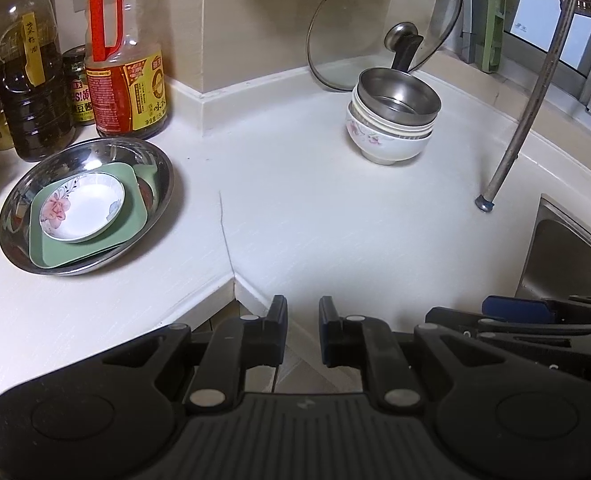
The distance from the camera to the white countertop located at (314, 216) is 36 centimetres.
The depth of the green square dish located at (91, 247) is 29 centimetres.
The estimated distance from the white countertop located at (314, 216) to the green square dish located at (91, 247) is 24 centimetres.
